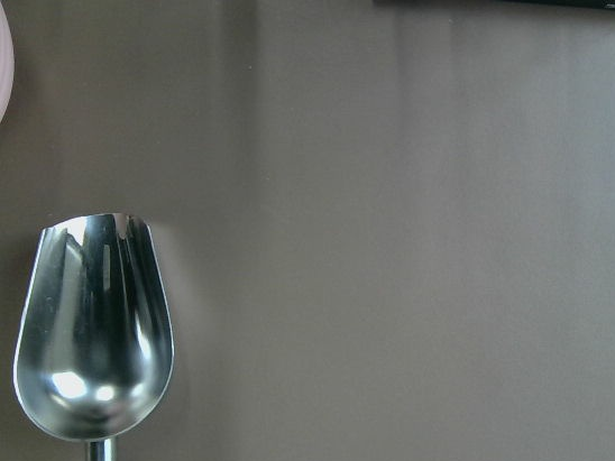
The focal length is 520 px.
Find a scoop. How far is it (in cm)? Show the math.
Location: (95, 325)
Edges: (15, 358), (166, 388)
Span in the image = sqrt((166 - 15)**2 + (388 - 358)**2) = 154 px
Physical span ~ 9.5 cm
Depth = focal length * physical span / span in the image = 520 * 9.5 / 154 = 32.1 cm
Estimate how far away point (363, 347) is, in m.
0.38
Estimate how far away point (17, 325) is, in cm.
35.7
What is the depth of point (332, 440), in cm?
37.3
